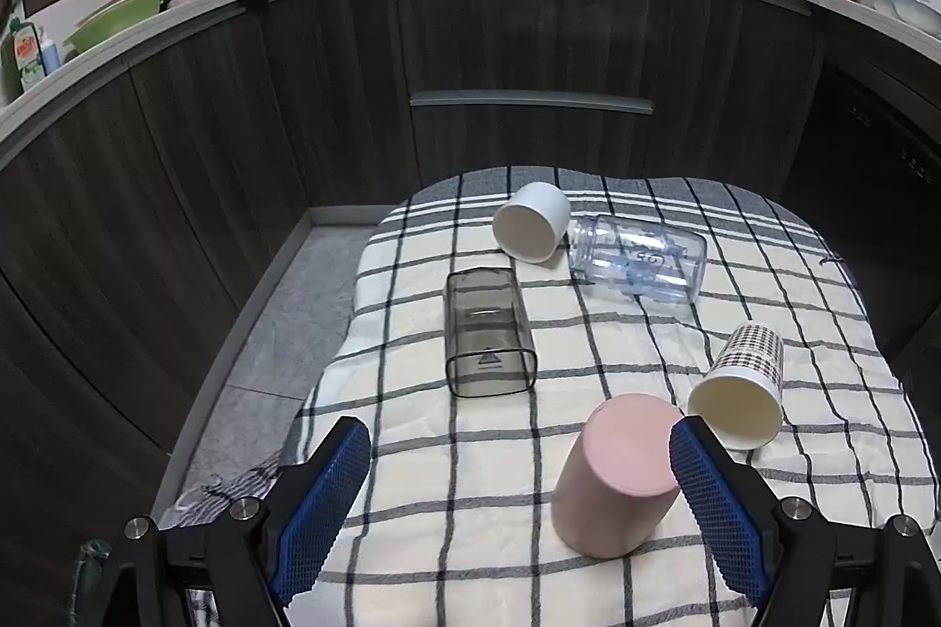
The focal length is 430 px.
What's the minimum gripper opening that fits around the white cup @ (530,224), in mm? Approximately 64 millimeters.
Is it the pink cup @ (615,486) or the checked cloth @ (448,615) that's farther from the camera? The checked cloth.
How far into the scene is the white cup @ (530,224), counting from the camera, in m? Approximately 0.407 meters.
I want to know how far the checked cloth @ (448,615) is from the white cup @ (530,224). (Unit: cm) Approximately 33.8 centimeters.
